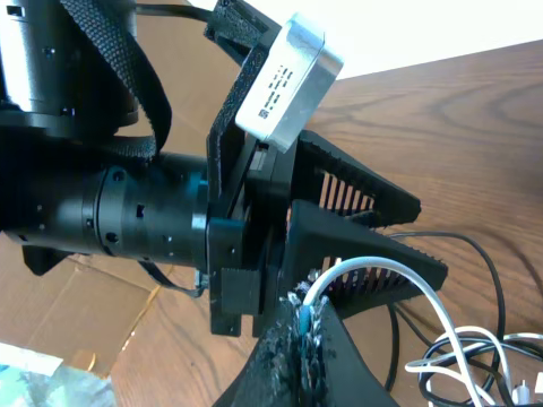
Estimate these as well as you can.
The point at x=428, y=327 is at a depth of 353 millimetres.
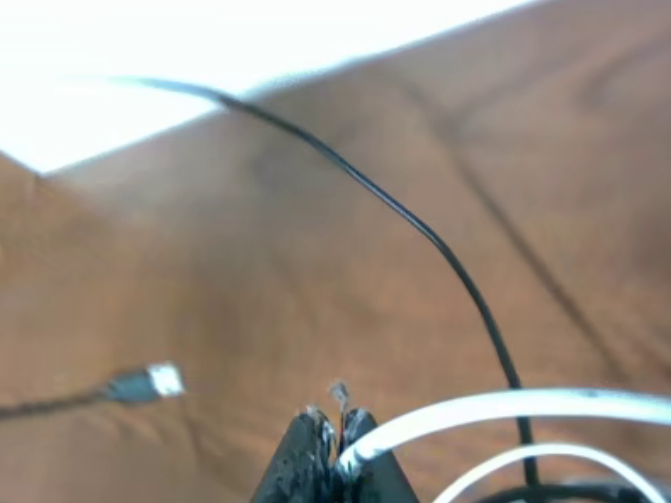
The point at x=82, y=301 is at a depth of 596 millimetres.
